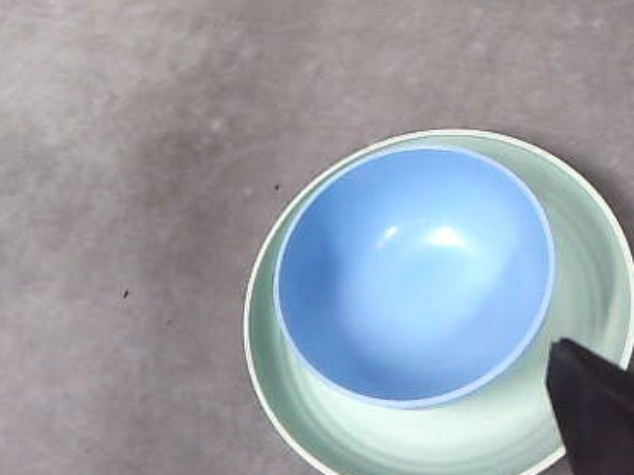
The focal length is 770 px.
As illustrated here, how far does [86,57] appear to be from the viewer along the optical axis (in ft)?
2.10

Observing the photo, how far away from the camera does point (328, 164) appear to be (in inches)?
19.47

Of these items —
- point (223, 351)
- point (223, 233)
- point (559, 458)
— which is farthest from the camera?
point (223, 233)

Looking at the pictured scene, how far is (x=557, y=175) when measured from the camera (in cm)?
41.0

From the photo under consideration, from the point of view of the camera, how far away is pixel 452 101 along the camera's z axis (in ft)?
1.58

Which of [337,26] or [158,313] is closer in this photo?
[158,313]

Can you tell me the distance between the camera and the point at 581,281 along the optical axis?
40.0cm

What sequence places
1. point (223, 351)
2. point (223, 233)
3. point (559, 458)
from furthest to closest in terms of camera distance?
point (223, 233) → point (223, 351) → point (559, 458)

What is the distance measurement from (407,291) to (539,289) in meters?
0.08

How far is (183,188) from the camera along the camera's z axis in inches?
20.87

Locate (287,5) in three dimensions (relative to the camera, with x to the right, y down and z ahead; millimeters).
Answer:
(-22, -177, 577)

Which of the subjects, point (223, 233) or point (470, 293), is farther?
point (223, 233)

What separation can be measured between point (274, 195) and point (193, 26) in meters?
0.19

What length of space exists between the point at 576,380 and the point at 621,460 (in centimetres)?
1.3

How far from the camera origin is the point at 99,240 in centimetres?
53.8

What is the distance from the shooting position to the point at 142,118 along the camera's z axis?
1.906 feet

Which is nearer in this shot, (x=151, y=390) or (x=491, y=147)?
(x=491, y=147)

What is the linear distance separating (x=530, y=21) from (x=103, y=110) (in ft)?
1.08

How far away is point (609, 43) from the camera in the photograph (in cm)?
45.9

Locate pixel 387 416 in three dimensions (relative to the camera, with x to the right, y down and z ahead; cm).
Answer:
(3.5, 9.0, 40.4)

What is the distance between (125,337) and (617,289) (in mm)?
289

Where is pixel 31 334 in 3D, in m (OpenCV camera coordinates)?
(-0.195, 0.066, 0.522)

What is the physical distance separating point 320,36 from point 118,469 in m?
0.32
